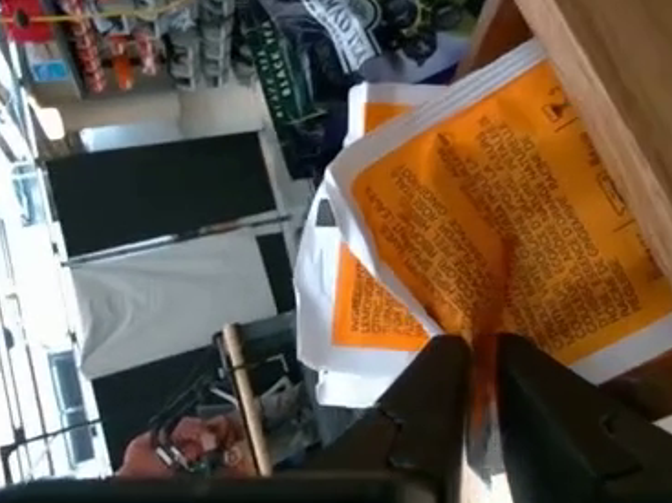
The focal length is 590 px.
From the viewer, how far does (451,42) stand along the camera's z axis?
0.479 feet

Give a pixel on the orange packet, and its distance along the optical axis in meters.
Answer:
(497, 238), 0.106 meters

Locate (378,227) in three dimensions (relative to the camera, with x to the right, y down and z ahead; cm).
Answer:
(0.8, -0.4, 10.8)

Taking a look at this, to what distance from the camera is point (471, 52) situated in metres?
0.124

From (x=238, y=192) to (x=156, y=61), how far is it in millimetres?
1720

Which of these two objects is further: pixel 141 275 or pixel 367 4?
pixel 141 275

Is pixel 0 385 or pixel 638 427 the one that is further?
pixel 0 385

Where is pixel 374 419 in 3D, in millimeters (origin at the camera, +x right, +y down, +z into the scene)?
(5, 20, 72)

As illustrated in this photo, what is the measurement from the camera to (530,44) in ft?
0.353

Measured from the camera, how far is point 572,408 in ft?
0.230

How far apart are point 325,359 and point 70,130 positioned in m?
5.105

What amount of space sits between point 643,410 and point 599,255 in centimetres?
3.0

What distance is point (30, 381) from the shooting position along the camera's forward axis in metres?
4.269

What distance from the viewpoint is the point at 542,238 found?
104 mm

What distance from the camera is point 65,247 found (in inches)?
178.79

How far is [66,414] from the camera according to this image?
4317mm

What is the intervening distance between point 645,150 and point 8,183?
5178 millimetres

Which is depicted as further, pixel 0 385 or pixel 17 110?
pixel 17 110
